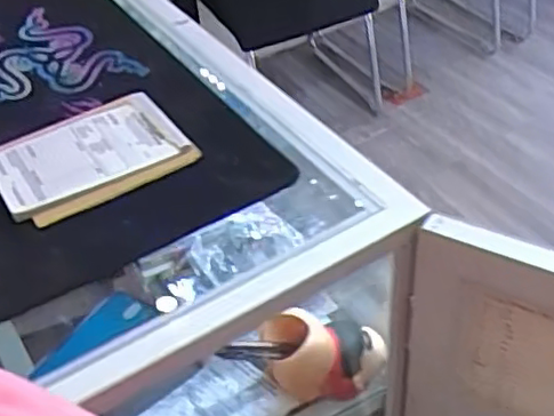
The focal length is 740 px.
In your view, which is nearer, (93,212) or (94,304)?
(93,212)

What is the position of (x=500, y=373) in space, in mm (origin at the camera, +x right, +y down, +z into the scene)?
(207, 152, 676)

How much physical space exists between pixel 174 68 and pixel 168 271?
22.3cm

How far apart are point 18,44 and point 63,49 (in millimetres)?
50

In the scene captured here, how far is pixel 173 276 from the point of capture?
820 mm

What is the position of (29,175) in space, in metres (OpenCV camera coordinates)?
(-0.215, -0.028, 0.645)

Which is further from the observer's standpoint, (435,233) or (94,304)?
(94,304)

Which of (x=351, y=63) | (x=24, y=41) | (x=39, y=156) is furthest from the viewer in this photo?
(x=351, y=63)

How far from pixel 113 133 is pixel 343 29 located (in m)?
1.980

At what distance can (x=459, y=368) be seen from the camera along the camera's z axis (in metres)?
0.699

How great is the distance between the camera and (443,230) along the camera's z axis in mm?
603

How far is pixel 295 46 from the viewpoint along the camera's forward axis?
250.7cm

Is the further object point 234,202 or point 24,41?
point 24,41

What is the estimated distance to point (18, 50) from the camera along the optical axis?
2.541 ft

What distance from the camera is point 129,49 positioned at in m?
0.782

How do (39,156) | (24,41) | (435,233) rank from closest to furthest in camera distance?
(435,233)
(39,156)
(24,41)

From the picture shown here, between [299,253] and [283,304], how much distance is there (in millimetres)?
46

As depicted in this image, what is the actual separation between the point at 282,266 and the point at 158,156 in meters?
0.173

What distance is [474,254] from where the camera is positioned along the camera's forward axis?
58.0cm

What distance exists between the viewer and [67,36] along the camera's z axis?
2.607 ft

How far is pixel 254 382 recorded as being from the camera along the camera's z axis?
73.0 centimetres

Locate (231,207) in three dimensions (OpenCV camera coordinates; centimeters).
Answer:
(-3.8, 0.0, 62.2)

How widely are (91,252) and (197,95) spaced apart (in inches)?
9.23
